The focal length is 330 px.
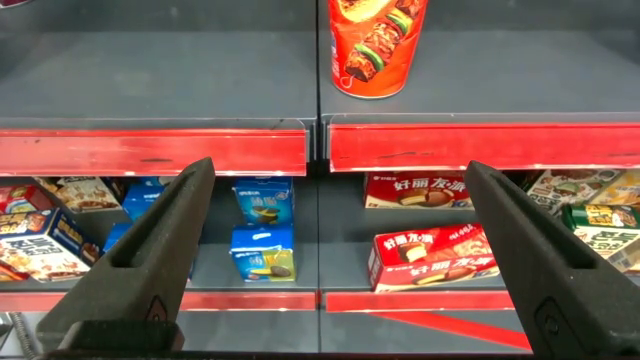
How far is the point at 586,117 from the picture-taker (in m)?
0.284

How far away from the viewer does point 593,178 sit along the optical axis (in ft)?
1.795

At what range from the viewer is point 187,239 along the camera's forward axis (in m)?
0.097

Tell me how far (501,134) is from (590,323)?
0.258 meters

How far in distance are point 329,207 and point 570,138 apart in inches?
17.60

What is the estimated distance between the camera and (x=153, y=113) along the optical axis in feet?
0.939

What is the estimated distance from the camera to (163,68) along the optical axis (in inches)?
12.81

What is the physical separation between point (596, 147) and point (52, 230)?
704 millimetres

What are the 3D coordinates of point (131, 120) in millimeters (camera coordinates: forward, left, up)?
(281, 161, 51)

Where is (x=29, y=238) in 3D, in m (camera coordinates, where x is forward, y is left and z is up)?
(0.495, 0.442, -0.091)

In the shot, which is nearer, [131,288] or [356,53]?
[131,288]

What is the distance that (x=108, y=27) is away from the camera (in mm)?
368

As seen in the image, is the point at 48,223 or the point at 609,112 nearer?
the point at 609,112

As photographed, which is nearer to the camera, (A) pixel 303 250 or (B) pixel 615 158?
(B) pixel 615 158

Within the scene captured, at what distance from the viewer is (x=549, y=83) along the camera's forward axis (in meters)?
0.308

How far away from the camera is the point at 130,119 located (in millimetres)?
281

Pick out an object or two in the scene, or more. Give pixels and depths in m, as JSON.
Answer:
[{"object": "red can", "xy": [378, 45], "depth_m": 0.269}]
